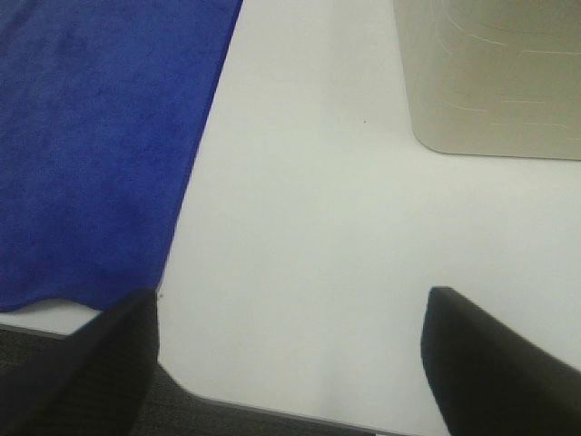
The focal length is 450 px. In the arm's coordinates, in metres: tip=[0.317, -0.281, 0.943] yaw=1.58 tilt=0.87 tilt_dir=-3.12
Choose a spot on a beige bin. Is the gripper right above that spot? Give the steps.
Beige bin: at (493, 65)
Going straight down, the gripper lands at: (287, 399)
Gap right in the image ≈ 0.135 m
Gap up in the image ≈ 0.192 m
Image right, in the arm's axes = (cos(yaw), sin(yaw)) = (cos(1.58), sin(1.58)) = (-0.009, 1.000)
Image up, in the arm's axes = (-sin(yaw), cos(yaw)) = (-1.000, -0.009)
Move = gap right × image right + gap up × image up = 0.135 × (-0.009, 1.000) + 0.192 × (-1.000, -0.009) = (-0.193, 0.133) m
Target = tip + move = (0.317, -0.281) + (-0.193, 0.133) = (0.124, -0.148) m
Length of the move = √((-0.193)² + 0.133²) = 0.234 m
Lined up (within 0.02 m)? 0.234 ≥ 0.02, so no
